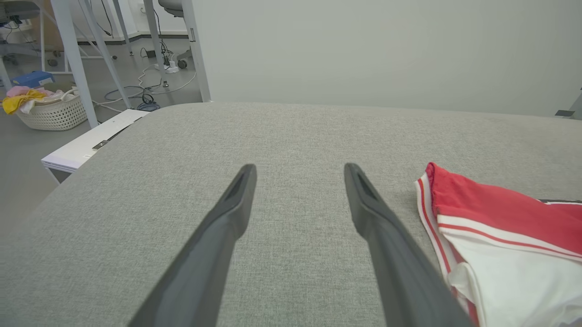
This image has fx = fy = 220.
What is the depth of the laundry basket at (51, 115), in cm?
97.9
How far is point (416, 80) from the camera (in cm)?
64.8
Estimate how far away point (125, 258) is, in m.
0.195
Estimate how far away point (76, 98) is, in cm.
102.4
